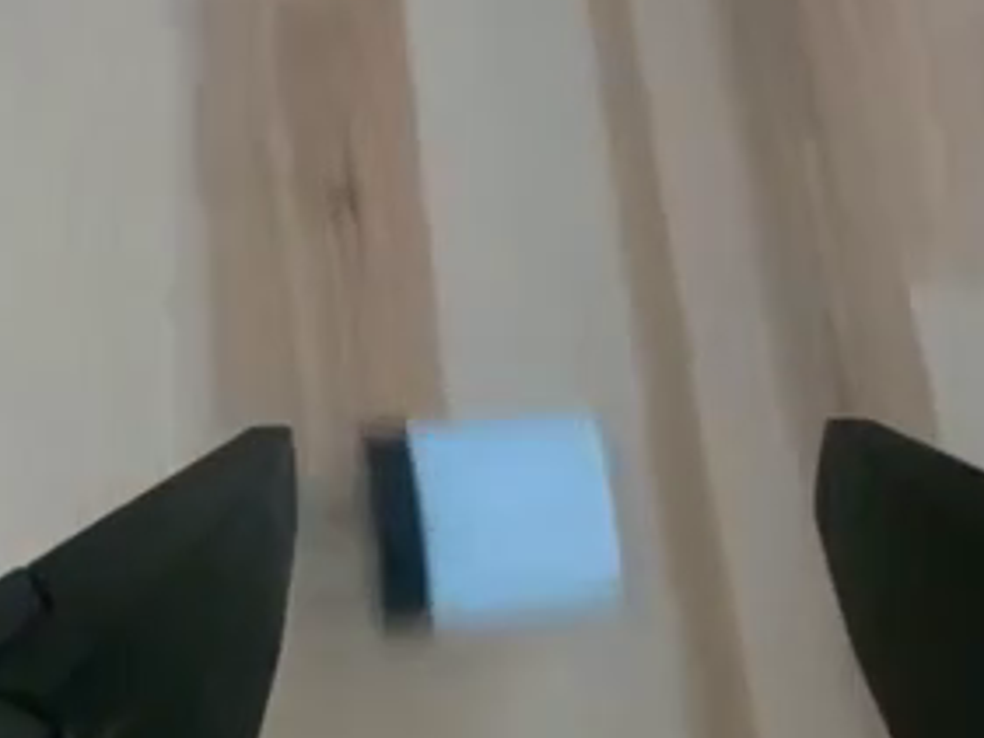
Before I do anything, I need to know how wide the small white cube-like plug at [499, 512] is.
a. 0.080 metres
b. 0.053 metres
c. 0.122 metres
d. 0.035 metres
d. 0.035 metres
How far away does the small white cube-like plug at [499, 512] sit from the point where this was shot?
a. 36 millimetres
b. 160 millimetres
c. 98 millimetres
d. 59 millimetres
b. 160 millimetres
